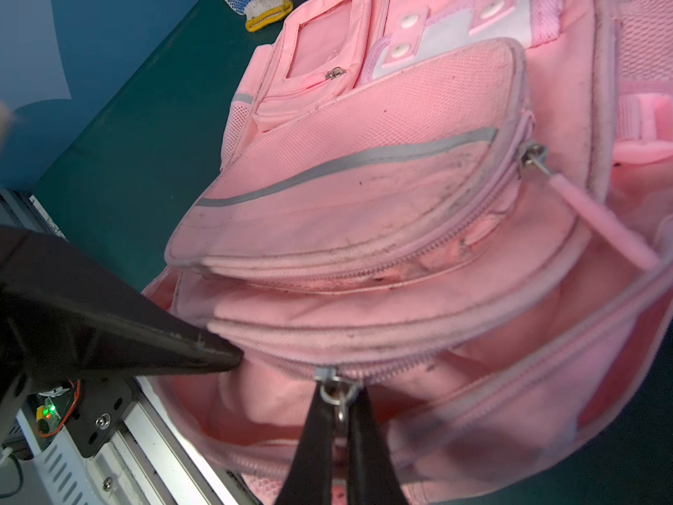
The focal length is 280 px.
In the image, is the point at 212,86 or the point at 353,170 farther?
the point at 212,86

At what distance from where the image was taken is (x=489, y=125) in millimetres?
101

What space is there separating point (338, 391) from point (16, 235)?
0.346 ft

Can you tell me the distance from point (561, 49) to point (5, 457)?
1.787 feet

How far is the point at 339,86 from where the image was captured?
21.5 centimetres

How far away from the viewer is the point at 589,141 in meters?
0.099

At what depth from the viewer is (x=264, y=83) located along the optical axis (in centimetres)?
28.4

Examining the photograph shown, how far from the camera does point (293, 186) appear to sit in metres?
0.144

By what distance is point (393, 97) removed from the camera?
0.139m

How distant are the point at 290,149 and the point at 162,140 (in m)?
0.322

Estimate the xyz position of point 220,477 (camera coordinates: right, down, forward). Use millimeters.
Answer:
(-103, 184, 251)

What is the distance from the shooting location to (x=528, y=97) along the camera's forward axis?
0.102m

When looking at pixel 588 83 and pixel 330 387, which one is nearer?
pixel 330 387

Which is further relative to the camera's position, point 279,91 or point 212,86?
point 212,86

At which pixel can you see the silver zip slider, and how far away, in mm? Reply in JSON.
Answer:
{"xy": [331, 378], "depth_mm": 93}

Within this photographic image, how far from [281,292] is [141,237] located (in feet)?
1.045

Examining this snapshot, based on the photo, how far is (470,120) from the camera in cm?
10.9

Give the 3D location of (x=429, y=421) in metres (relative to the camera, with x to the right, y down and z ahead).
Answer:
(0.031, 0.052, 0.097)
